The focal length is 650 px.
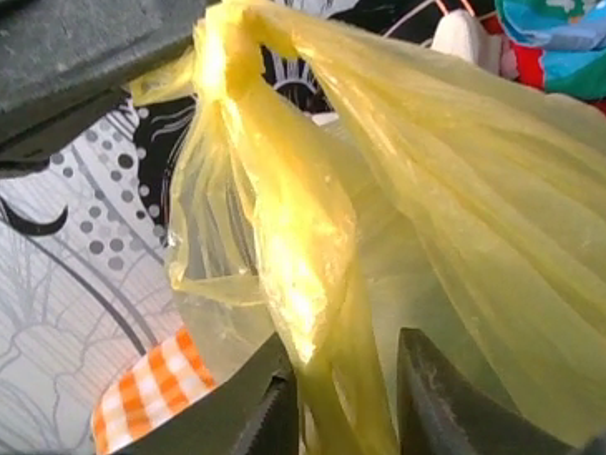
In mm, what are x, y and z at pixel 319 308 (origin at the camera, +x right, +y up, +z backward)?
(3, -15, -119)

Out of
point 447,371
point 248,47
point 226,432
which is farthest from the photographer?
point 248,47

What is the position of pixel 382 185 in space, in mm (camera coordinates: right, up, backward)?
(18, 10, -148)

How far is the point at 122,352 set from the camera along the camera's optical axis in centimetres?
74.5

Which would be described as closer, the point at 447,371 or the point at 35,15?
the point at 447,371

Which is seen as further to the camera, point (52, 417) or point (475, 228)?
point (52, 417)

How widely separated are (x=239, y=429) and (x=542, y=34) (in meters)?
0.540

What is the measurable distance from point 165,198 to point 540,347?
609 millimetres

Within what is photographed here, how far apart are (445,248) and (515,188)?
0.077 feet

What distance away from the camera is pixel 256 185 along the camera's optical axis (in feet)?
0.409

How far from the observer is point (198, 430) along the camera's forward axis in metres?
0.086

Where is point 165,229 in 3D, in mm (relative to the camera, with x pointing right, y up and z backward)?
(-151, -3, -729)

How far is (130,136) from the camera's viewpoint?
68.1cm

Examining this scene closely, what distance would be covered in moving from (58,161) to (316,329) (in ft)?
1.953

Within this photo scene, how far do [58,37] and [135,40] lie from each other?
17 mm

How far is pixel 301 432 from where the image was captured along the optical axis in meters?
0.131

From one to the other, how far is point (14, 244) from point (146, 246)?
132mm

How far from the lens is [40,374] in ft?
2.323

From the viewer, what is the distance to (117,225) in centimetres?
70.2

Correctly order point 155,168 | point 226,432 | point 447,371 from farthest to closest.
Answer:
point 155,168, point 447,371, point 226,432

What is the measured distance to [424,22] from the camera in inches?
24.20

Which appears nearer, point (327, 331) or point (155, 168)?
point (327, 331)

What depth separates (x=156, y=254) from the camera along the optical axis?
28.77 inches
